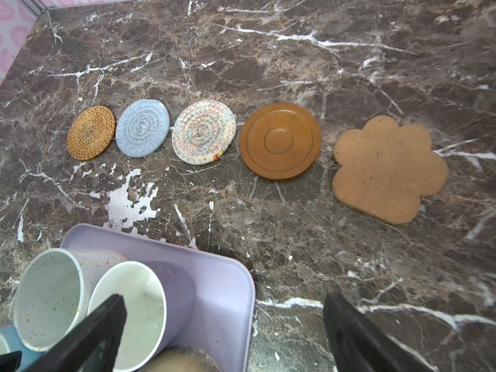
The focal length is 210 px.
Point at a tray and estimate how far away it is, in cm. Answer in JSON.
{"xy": [217, 329], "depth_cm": 25.0}
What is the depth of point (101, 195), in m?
0.354
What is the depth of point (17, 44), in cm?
60.0
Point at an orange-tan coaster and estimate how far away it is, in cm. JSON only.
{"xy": [91, 132], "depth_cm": 39.3}
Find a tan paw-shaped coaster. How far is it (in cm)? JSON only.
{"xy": [391, 171], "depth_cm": 24.7}
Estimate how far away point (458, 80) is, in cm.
26.3
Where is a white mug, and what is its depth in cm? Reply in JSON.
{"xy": [62, 275], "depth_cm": 25.4}
